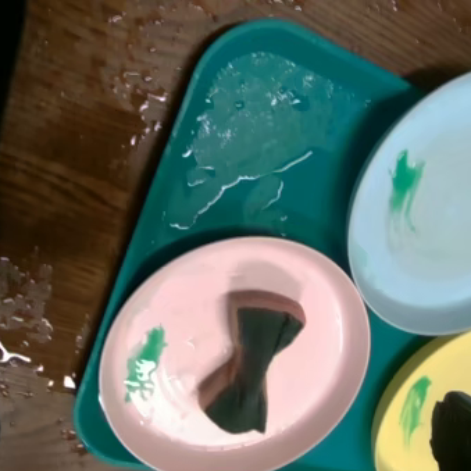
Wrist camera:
The straight-line distance between the plate at (167, 348) and the turquoise tray at (291, 106) is 17 cm.
The width across the plate at (167, 348) works out to 19 cm.
